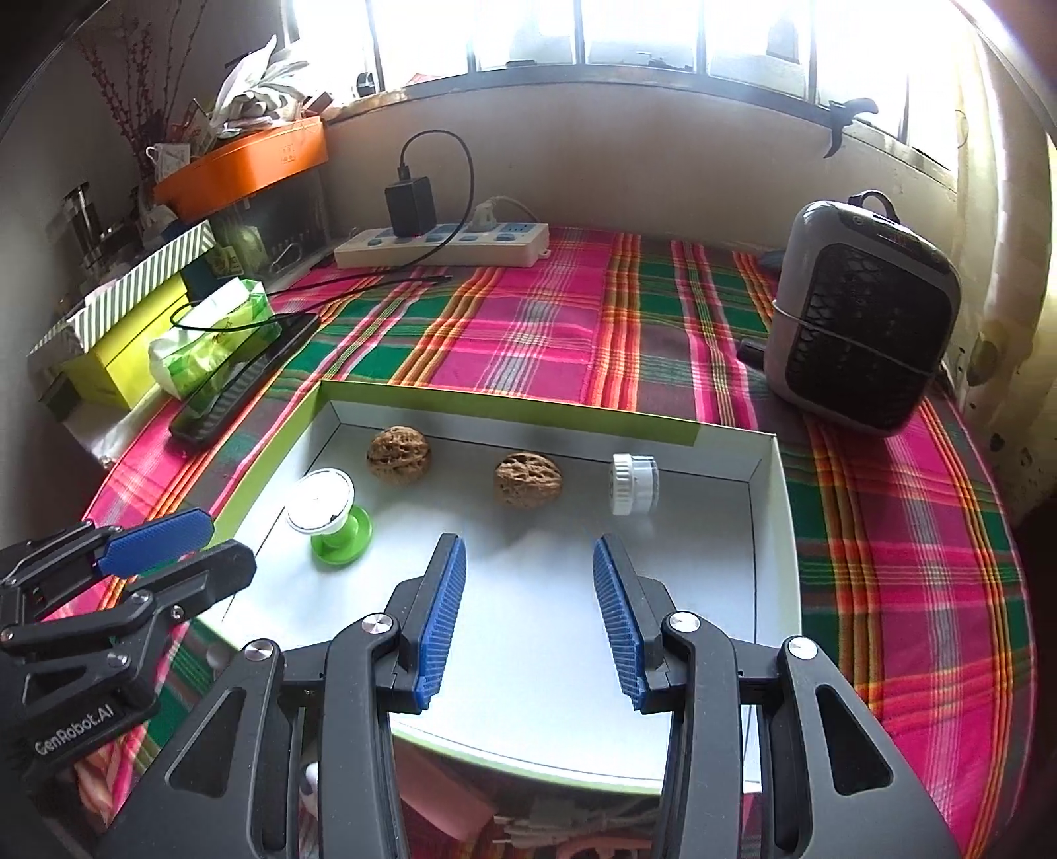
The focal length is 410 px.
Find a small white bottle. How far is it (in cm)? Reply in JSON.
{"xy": [633, 484], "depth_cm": 16.1}
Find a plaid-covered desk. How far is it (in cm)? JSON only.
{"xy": [562, 317], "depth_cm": 30.1}
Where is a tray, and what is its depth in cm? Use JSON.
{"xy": [767, 476], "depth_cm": 16.0}
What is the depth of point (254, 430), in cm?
24.2
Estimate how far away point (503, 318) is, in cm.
30.7
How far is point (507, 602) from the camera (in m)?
0.156
